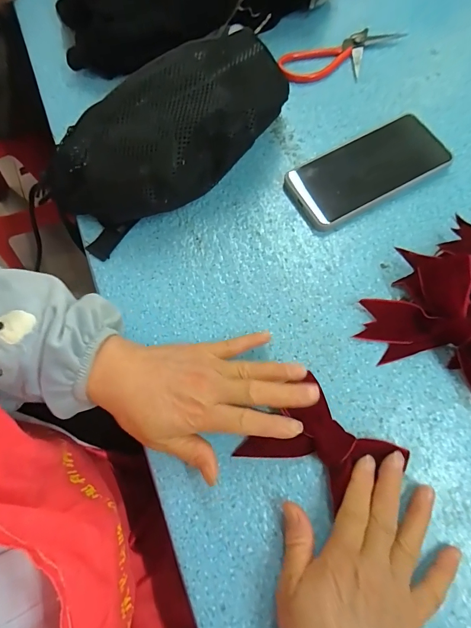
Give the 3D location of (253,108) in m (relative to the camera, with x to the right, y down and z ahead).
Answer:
(0.016, -0.184, 0.324)

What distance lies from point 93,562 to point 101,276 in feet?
0.78

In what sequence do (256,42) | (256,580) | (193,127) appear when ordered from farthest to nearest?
1. (256,42)
2. (193,127)
3. (256,580)

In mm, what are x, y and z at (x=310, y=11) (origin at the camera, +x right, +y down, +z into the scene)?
(95, -388, 465)

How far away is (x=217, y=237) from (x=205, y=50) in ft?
0.59

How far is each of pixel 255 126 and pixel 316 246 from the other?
0.413 feet

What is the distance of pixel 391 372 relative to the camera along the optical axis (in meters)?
0.32

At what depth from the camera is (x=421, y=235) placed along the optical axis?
1.182 ft

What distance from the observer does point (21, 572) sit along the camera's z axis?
0.630 feet

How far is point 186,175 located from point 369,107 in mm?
244

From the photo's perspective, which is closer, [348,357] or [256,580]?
[256,580]

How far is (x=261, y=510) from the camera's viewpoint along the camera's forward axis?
0.29m

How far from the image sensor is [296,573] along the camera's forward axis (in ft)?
0.82

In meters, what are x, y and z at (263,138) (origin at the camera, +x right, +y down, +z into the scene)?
(0.031, -0.195, 0.402)

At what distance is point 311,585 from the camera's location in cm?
24.2

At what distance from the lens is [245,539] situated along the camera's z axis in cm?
28.0

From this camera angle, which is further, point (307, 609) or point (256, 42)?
point (256, 42)

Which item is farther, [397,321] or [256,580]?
[397,321]

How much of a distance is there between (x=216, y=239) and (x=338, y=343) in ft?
0.52

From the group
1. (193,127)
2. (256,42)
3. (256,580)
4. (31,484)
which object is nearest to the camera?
(31,484)

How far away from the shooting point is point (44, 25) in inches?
18.46

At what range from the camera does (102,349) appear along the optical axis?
11.14 inches

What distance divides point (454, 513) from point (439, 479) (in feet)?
0.08
